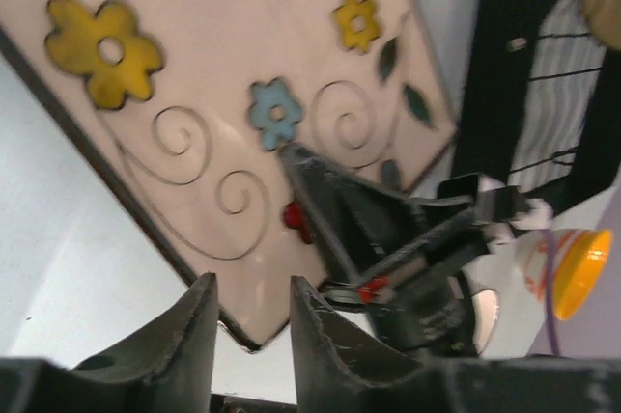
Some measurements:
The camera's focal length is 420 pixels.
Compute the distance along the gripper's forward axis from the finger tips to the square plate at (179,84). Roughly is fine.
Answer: roughly 0.09 metres
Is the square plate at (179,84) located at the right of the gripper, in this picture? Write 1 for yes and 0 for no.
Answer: 0
